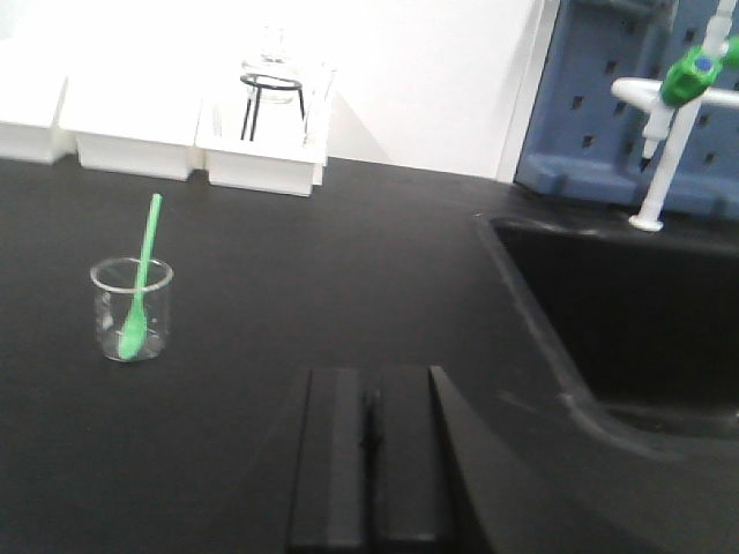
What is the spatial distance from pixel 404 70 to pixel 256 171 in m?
0.307

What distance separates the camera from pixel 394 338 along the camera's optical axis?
0.461 m

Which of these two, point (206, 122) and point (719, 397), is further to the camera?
point (719, 397)

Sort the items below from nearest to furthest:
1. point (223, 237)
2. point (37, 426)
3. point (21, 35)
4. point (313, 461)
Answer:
point (313, 461) → point (37, 426) → point (223, 237) → point (21, 35)

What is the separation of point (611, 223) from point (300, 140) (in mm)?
478

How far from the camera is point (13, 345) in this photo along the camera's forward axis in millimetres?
383

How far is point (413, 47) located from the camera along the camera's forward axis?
0.860m

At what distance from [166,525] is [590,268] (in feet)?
2.262

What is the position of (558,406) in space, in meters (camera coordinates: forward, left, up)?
(0.424, -0.139, -0.109)

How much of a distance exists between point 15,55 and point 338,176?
0.478 meters

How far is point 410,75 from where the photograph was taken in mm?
877

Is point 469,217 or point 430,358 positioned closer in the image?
point 430,358

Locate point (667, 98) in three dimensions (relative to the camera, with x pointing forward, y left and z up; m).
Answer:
(0.626, -0.325, 0.176)

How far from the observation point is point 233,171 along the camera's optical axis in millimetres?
717

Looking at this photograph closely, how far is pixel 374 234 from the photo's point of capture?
633 millimetres

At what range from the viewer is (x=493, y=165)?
0.943 meters

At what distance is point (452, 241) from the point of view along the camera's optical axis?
669mm

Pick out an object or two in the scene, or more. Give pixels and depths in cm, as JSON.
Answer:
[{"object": "sunken black sink", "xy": [624, 301], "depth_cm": 85.2}, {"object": "tap", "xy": [661, 126], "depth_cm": 66.5}, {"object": "green spoon", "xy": [141, 267], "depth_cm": 39.2}]
